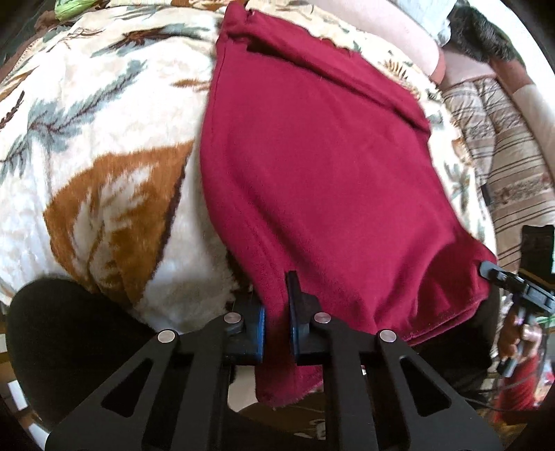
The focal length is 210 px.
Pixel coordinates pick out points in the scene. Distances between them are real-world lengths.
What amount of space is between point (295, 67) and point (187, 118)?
0.511 feet

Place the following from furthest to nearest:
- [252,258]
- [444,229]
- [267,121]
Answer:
[444,229] → [267,121] → [252,258]

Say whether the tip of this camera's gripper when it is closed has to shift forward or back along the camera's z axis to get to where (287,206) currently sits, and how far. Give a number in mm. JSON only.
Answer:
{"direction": "forward", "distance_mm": 20}

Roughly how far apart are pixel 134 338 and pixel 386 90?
0.46m

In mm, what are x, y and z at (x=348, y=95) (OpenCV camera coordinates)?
(100, -177, 236)

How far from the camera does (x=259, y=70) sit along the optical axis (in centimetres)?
18.6

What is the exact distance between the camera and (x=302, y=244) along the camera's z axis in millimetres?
145

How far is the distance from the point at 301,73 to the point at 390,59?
0.43m

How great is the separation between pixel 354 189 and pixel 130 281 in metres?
0.20

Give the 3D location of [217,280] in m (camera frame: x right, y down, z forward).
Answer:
(-0.040, 0.037, 0.143)

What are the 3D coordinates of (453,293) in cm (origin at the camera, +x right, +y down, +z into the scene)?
(21.5, 8.0, 18.1)

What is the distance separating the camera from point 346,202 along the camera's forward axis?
0.580 feet

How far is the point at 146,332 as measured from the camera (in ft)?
0.41

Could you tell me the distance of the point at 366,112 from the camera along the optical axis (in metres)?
0.24

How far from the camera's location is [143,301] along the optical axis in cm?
12.4

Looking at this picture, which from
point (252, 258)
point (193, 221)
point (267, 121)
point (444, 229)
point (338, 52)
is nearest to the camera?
point (252, 258)

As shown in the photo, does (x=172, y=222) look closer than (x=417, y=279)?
Yes

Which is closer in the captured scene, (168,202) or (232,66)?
(168,202)

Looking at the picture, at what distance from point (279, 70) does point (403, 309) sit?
28.6 centimetres

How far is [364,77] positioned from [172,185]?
0.33 meters

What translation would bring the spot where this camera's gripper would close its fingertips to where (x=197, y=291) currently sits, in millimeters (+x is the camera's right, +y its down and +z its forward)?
(-54, 10, 7)

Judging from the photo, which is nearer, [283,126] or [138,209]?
[138,209]

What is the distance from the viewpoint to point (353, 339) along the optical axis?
0.221ft

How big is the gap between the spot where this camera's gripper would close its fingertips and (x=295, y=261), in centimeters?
2.1

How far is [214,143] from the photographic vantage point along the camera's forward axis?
0.14m

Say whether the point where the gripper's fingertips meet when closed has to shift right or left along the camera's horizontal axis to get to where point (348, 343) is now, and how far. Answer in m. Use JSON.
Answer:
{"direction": "right", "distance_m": 0.026}

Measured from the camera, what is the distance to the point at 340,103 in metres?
0.22
